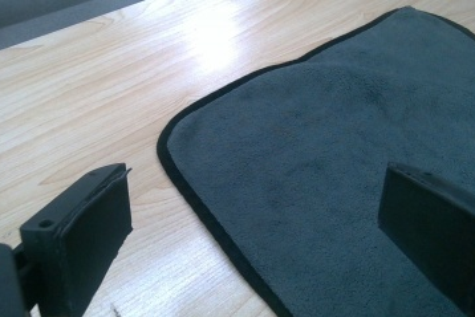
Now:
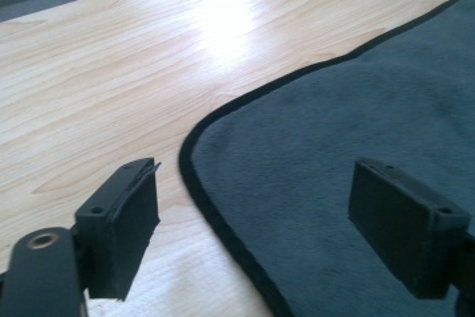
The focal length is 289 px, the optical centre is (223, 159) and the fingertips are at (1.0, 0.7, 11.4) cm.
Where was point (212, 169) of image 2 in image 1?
[183, 152]
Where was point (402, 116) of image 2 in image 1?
[338, 103]
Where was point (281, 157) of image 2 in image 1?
[239, 141]
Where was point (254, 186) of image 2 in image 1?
[217, 164]
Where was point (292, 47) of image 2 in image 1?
[252, 57]
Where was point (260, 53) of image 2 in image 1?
[225, 64]
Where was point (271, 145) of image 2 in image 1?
[231, 132]
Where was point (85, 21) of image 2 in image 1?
[77, 44]
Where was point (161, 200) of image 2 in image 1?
[141, 187]
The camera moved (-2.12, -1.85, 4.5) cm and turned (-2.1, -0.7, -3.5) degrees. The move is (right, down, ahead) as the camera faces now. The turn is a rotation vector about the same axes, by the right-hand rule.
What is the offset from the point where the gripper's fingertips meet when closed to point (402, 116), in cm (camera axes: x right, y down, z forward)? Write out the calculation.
Same point in image 1: (338, 103)
Lens distortion: small
Without the rotation = (338, 103) rotated by (2.1, 0.7, 3.5) degrees = (347, 99)
Shift in x = 347 - 402 = -55 px
Pixels from centre = 347 - 223 = 124 px
Depth = (focal length · move right - pixels from centre · move ahead) / shift = (289 · (-2.12) - 124 · 4.5) / (-55) = (-612.68 - 558) / (-55) = -1170.68 / (-55) = 21.3 cm
Right of the camera = (x - centre x) · depth / focal length = (402 - 223) · 21.3 / 289 = 13.2 cm
Down from the camera = (y - centre y) · depth / focal length = (116 - 159) · 21.3 / 289 = -3.2 cm
Offset = (right, down, depth) - fingertips = (13.2, -3.2, 21.3) - (1.0, 0.7, 11.4) = (12.2, -3.9, 9.9) cm
Between the fingers? no
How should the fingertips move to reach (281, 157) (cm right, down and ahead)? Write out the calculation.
Same point in image 1: (239, 141)
Lens distortion: small
Without the rotation = (239, 141) rotated by (2.1, 0.7, 3.5) degrees = (244, 131)
Shift in x = 244 - 281 = -37 px
Pixels from centre = 244 - 223 = 21 px
Depth = (focal length · move right - pixels from centre · move ahead) / shift = (289 · (-2.12) - 21 · 4.5) / (-37) = (-612.68 - 94.5) / (-37) = -707.18 / (-37) = 19.1 cm
Right of the camera = (x - centre x) · depth / focal length = (281 - 223) · 19.1 / 289 = 3.8 cm
Down from the camera = (y - centre y) · depth / focal length = (157 - 159) · 19.1 / 289 = -0.1 cm
Offset = (right, down, depth) - fingertips = (3.8, -0.1, 19.1) - (1.0, 0.7, 11.4) = (2.8, -0.8, 7.7) cm
Between the fingers? no
